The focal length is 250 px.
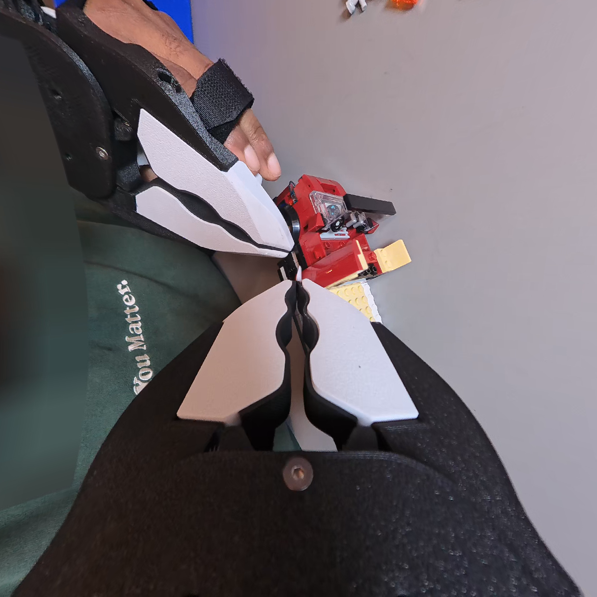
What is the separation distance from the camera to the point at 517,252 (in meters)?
0.125

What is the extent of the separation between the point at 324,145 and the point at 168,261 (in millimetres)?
232

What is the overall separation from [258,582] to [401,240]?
16.3cm

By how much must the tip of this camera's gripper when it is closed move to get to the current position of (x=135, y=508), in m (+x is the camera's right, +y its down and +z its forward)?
(-0.029, 0.046, -0.099)

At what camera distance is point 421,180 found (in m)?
0.150

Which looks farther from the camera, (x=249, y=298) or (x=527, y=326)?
(x=249, y=298)

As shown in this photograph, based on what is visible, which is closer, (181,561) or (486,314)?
(181,561)

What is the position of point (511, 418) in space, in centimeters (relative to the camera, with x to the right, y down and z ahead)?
(11.9, 6.7, 14.0)

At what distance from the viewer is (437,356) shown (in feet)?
0.534

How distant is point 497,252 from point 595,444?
0.101 m

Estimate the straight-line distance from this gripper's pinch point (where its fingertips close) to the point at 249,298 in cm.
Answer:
18.5

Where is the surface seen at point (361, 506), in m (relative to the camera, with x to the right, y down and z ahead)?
(0.011, 0.038, 0.045)

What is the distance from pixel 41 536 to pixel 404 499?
254mm

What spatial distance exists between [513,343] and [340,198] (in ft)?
0.408

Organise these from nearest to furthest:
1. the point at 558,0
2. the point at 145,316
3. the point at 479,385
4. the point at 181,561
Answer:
the point at 181,561 < the point at 558,0 < the point at 479,385 < the point at 145,316

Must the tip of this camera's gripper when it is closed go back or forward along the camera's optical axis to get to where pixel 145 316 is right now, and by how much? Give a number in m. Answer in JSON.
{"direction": "forward", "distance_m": 0.125}

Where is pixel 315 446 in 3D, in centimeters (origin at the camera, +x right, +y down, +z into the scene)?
(1.9, 16.3, 27.6)

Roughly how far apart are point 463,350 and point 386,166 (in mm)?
125

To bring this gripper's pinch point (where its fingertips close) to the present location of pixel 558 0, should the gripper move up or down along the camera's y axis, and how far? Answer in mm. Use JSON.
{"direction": "up", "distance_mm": 112}

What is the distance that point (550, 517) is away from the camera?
135 millimetres

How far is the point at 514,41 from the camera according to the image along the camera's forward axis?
0.112 meters

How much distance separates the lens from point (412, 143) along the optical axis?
15.0 cm

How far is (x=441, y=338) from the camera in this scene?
0.521 ft

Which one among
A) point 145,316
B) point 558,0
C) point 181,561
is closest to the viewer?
point 181,561

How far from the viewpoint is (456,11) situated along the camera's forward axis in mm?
124

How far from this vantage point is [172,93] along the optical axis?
3.98 inches

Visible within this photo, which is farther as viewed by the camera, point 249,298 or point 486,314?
point 249,298
